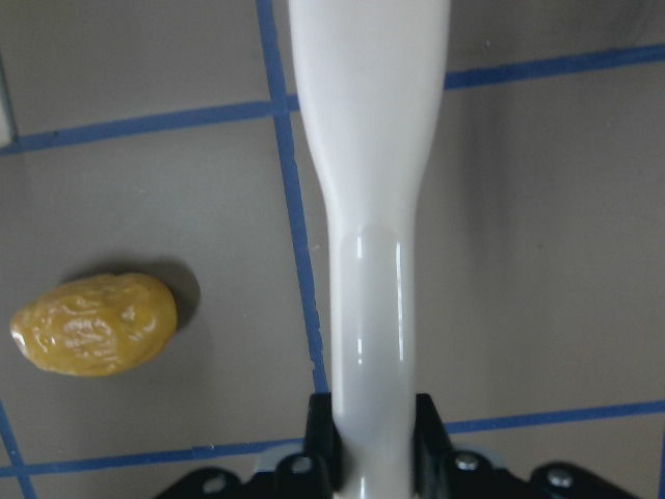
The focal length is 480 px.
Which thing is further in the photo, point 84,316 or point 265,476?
point 84,316

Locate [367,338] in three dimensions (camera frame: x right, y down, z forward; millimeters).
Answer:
(7, 23, 118)

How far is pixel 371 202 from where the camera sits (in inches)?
4.58

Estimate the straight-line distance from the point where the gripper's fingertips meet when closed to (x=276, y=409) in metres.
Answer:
0.206

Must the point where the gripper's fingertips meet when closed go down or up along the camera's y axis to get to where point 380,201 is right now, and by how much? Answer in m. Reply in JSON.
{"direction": "up", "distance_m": 0.071}

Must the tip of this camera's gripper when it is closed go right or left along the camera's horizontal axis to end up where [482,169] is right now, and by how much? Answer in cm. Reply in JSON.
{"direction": "right", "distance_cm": 7.9}

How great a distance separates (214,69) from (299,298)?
15.3 cm

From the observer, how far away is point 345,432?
0.125 m

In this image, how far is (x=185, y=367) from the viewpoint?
0.341 metres

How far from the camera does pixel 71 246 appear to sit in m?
0.317

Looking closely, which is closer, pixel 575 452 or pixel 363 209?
pixel 363 209

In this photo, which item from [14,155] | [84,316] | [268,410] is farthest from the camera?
[268,410]

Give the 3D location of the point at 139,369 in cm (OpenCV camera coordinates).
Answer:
(-14.2, 8.8, 34.3)

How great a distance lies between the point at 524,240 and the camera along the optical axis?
0.310 m

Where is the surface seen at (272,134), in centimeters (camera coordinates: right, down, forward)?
(-4.0, -6.8, 29.4)

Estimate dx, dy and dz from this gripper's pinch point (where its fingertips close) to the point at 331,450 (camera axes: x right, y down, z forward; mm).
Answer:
(-12, -8, -37)

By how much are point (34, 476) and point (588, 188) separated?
0.453 m

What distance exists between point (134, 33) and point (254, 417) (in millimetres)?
266

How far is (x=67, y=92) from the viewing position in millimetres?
288

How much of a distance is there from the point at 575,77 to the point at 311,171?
166mm

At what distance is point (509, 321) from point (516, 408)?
0.069 metres

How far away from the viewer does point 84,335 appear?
0.919ft

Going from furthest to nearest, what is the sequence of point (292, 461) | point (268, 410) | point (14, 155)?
1. point (268, 410)
2. point (14, 155)
3. point (292, 461)

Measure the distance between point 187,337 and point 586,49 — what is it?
0.311m

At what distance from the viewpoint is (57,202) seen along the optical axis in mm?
308

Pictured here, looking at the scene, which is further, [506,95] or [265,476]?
[506,95]

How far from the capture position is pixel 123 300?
0.284m
